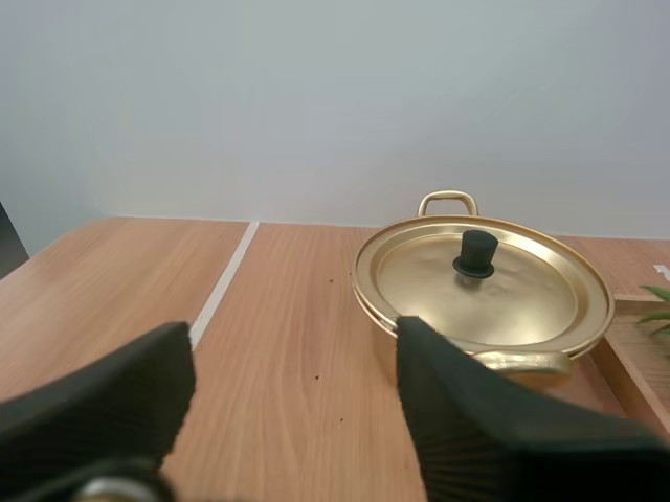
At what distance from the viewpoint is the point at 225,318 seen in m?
0.349

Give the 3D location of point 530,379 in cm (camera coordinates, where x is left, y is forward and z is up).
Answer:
(-9.4, 20.3, -6.5)

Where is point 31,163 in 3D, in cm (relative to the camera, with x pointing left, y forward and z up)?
(37.6, 48.8, 10.5)

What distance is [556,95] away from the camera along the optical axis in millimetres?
407

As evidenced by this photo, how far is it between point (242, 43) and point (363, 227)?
9.34 inches

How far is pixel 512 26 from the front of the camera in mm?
381

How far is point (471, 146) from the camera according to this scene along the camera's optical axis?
0.438 m

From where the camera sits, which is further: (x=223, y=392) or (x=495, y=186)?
(x=495, y=186)

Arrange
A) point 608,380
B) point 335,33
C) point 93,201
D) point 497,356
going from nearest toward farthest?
point 497,356 → point 608,380 → point 335,33 → point 93,201

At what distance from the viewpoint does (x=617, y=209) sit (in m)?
0.457

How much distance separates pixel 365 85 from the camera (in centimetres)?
41.6

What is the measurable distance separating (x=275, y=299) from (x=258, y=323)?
0.036 metres

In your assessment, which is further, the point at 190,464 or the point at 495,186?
the point at 495,186

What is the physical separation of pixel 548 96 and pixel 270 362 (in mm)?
369

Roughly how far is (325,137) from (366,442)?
314mm

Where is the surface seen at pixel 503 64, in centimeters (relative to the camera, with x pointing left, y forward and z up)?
(-15.8, 39.7, 18.3)

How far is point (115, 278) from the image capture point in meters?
0.396

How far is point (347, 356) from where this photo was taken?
1.032ft

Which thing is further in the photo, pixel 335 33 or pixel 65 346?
pixel 335 33

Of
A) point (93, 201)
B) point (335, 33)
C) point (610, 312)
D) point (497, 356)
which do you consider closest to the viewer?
point (497, 356)

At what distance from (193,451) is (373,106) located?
0.350 metres

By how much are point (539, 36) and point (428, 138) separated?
138mm

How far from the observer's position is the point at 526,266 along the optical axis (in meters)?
0.300
